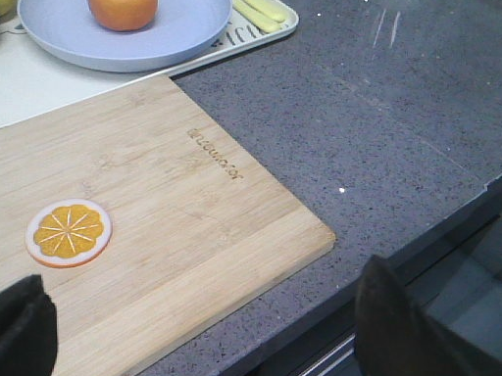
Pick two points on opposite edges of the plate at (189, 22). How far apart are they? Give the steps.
True size ≈ 19.1 cm
Opposite edges: (28, 33), (220, 33)
Size in pixels = 220 − 28 = 192 px
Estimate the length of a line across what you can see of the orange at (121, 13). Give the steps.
True size ≈ 6.5 cm
Opposite edges: (92, 13), (155, 13)
Size in pixels = 155 − 92 = 63 px
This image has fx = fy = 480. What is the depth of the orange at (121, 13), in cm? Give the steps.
Depth = focal length × true size ÷ size in pixels = 480 × 6.5 ÷ 63 = 49.5 cm
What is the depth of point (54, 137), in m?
0.403
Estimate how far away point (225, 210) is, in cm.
36.0
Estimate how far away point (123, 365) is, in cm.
28.1
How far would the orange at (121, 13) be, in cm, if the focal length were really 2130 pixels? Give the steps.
Depth = focal length × true size ÷ size in pixels = 2130 × 6.5 ÷ 63 = 219.8 cm
